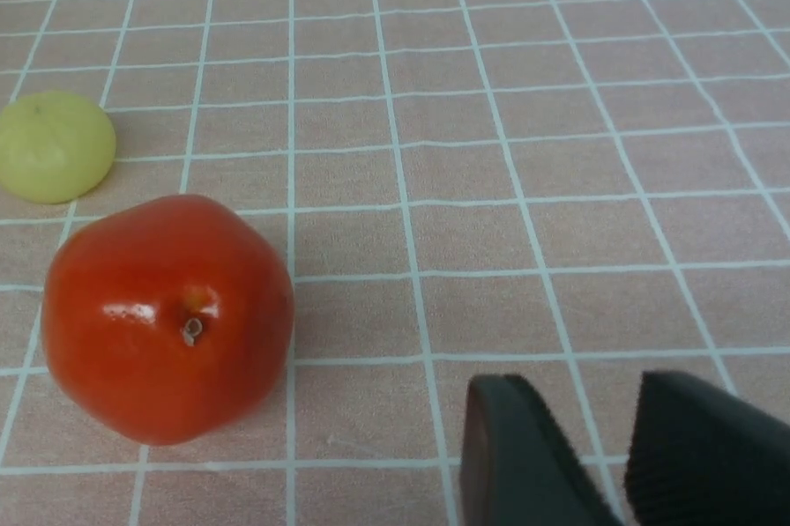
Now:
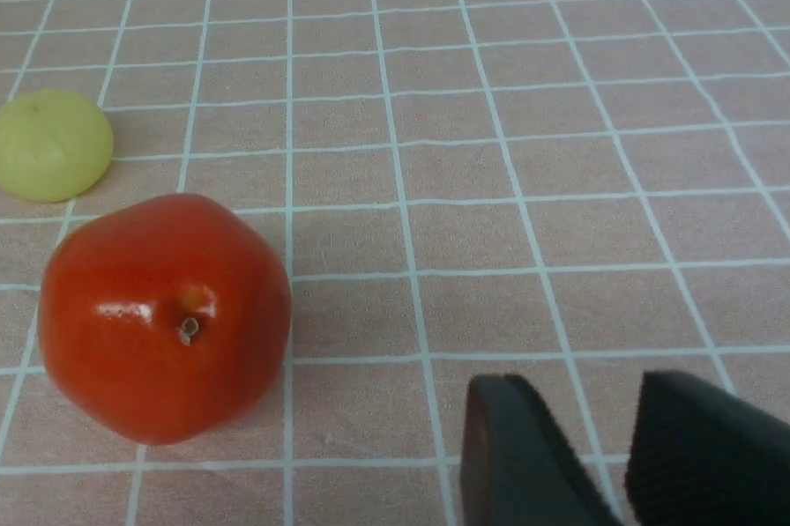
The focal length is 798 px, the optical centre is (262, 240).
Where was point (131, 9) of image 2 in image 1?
[133, 10]
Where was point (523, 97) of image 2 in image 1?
[524, 98]
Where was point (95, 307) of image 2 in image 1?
[99, 308]
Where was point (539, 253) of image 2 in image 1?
[540, 254]
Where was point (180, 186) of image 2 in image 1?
[182, 187]
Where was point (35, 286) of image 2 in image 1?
[38, 287]
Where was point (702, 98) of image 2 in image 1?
[703, 99]
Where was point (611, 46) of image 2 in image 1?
[612, 47]
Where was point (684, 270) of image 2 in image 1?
[685, 272]
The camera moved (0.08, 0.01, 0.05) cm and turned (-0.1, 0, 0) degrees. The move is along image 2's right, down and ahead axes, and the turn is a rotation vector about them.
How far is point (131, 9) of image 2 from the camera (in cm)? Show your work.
In image 1: (133, 10)
Lens distortion: small
With the camera's turn undone = (133, 10) rotated by (0.1, 0, 0) degrees = (133, 8)
Parallax in x = 133 - 131 = 2 px, too small to triangulate
Depth ~ 47.6 cm
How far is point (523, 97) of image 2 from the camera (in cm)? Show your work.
In image 1: (524, 98)
Lens distortion: small
With the camera's turn undone = (524, 98) rotated by (0.1, 0, 0) degrees = (524, 97)
Parallax in x = 524 - 523 = 1 px, too small to triangulate
Depth ~ 38.7 cm
